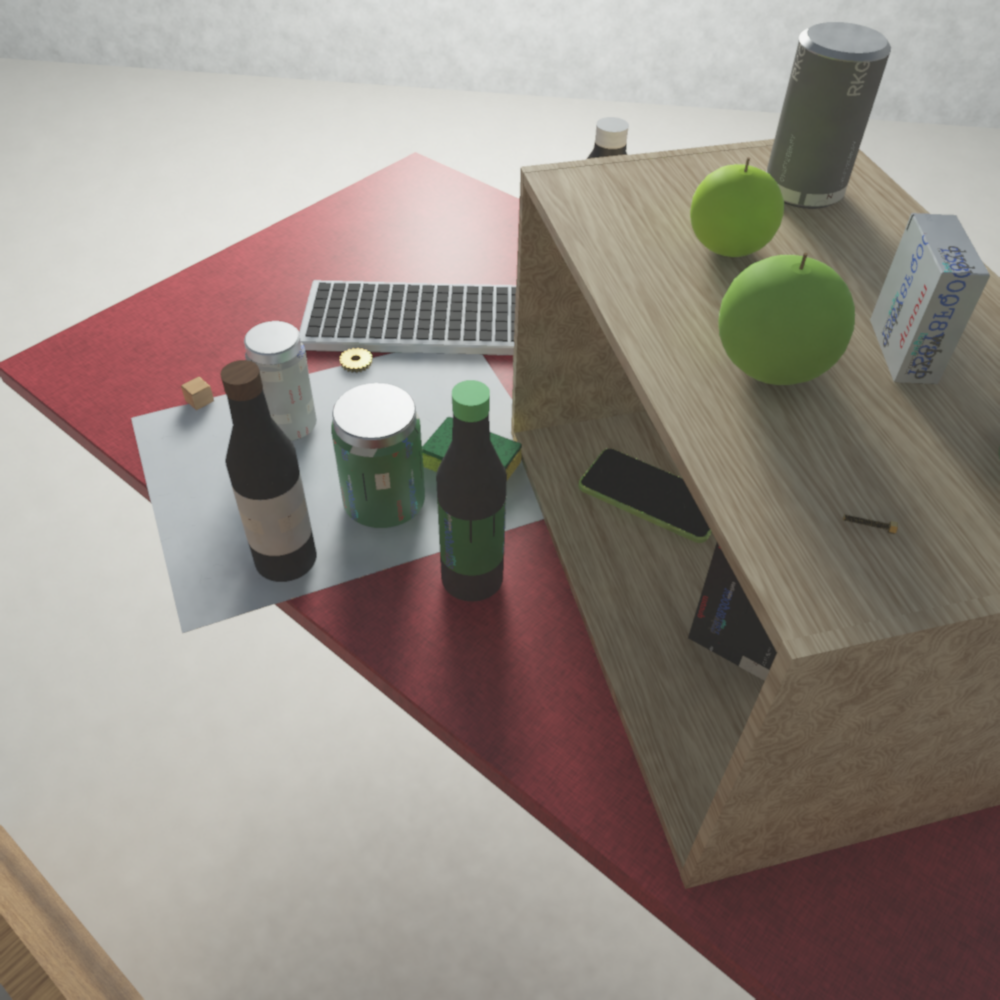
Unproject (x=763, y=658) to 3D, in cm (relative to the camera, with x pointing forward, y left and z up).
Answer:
(76.7, -22.3, -13.4)

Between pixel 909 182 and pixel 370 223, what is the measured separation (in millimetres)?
2405

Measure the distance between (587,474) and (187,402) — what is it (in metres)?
0.461

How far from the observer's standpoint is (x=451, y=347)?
1.091 metres

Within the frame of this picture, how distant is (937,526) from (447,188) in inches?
40.88

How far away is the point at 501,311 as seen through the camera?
3.712 feet

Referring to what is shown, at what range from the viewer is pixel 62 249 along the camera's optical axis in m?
2.659

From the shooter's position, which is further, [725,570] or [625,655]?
[625,655]

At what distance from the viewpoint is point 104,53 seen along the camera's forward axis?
349.6 centimetres

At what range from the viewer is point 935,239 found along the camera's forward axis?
55.3 centimetres

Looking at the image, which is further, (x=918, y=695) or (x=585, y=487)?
(x=585, y=487)

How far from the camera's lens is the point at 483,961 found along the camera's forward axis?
1375mm

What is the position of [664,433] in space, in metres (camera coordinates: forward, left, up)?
(0.560, -0.101, 0.041)

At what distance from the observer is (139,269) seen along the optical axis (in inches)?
102.24

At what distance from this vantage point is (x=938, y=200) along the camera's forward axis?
2941 mm

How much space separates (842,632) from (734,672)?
345 mm

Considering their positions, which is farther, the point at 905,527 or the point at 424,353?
the point at 424,353
